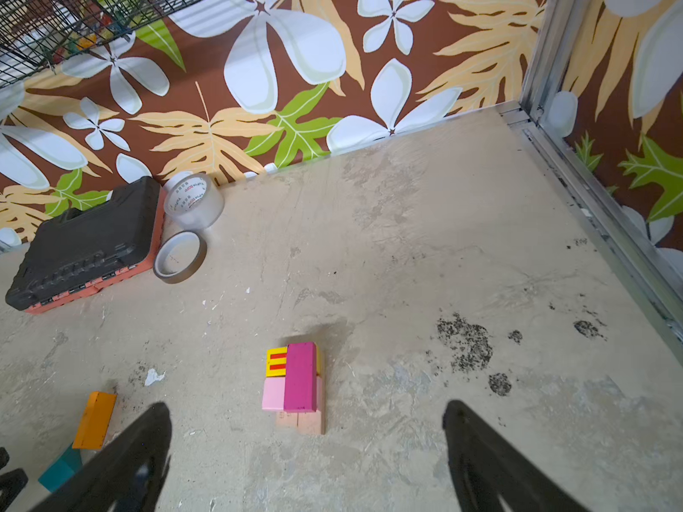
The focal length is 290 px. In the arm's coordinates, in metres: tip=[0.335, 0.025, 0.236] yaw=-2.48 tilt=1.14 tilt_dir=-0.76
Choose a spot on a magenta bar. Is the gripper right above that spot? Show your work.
Magenta bar: at (299, 376)
Where the gripper would land: (378, 463)
Offset right in the picture ≈ -0.060 m
Offset up in the picture ≈ 0.066 m
Picture right, in the arm's axes = (cos(yaw), sin(yaw)) = (cos(-2.48), sin(-2.48)) = (-0.789, -0.614)
Picture up, in the arm's axes = (-sin(yaw), cos(yaw)) = (0.614, -0.789)
Move = offset right * picture right + offset up * picture up = -0.060 * (-0.789, -0.614) + 0.066 * (0.614, -0.789) = (0.088, -0.015) m
Target = tip + move = (0.335, 0.025) + (0.088, -0.015) = (0.423, 0.010) m
Length of the move = sqrt(0.088^2 + (-0.015)^2) = 0.089 m
Lined up (within 0.02 m)? 0.089 >= 0.02, so no
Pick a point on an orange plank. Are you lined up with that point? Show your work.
Orange plank: at (95, 418)
Where the gripper would land: (378, 463)
Offset right in the picture ≈ -0.335 m
Offset up in the picture ≈ 0.052 m
Picture right, in the arm's axes = (cos(yaw), sin(yaw)) = (cos(-2.48), sin(-2.48)) = (-0.789, -0.614)
Picture up, in the arm's axes = (-sin(yaw), cos(yaw)) = (0.614, -0.789)
Move = offset right * picture right + offset up * picture up = -0.335 * (-0.789, -0.614) + 0.052 * (0.614, -0.789) = (0.296, 0.165) m
Target = tip + move = (0.335, 0.025) + (0.296, 0.165) = (0.631, 0.190) m
Length of the move = sqrt(0.296^2 + 0.165^2) = 0.339 m
Lined up (within 0.02 m)? 0.339 >= 0.02, so no
